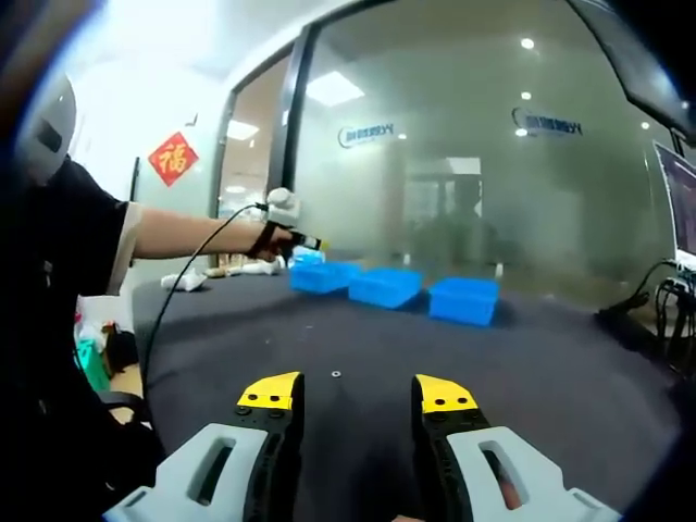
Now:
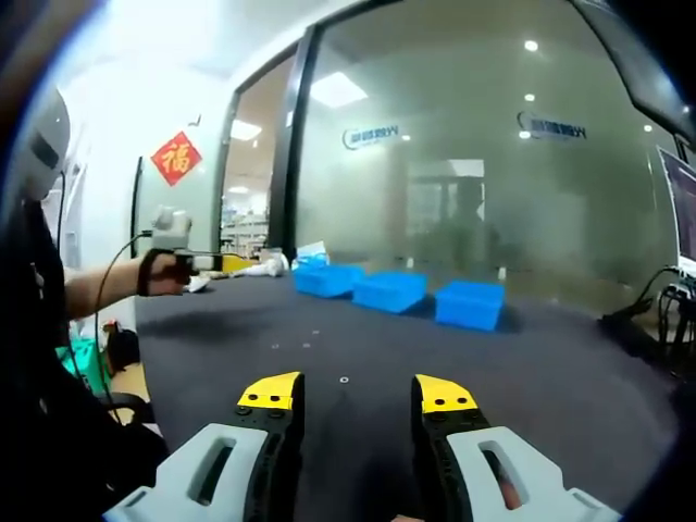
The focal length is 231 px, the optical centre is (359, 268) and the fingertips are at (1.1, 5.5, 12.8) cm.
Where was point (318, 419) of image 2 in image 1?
[315, 417]
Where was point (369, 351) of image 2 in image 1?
[363, 347]
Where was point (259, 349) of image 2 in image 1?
[257, 348]
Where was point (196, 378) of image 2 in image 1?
[194, 378]
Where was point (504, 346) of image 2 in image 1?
[499, 342]
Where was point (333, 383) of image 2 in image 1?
[326, 378]
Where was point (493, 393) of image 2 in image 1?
[488, 388]
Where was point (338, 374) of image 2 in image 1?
[331, 369]
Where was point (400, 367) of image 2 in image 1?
[396, 363]
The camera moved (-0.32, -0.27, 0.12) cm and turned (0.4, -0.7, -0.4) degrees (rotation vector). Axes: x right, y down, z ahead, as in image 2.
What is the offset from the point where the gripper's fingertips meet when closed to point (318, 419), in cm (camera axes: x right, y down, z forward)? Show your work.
In image 1: (315, 417)
Lens distortion: too large to triangulate
Estimated depth ≈ 15.4 cm
Right of the camera ≈ -3.3 cm
Down from the camera ≈ 12.1 cm
From the fingertips = (right, down, depth) − fingertips = (-3.3, 12.1, 15.4) − (1.1, 5.5, 12.8) = (-4.4, 6.6, 2.6) cm
Is that point where the fingertips would close? no
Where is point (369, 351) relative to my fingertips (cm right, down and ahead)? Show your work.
In image 1: (363, 347)
Lens distortion: small
With the camera's turn undone = (363, 347) rotated by (-0.4, 0.7, 0.4) degrees = (365, 349)
Disparity in x = 365 − 369 = -4 px, too small to triangulate
Estimated depth ≈ 27.8 cm
Right of the camera ≈ 1.3 cm
Down from the camera ≈ 10.6 cm
From the fingertips = (right, down, depth) − fingertips = (1.3, 10.6, 27.8) − (1.1, 5.5, 12.8) = (0.2, 5.1, 15.0) cm
Is that point where the fingertips would close? no
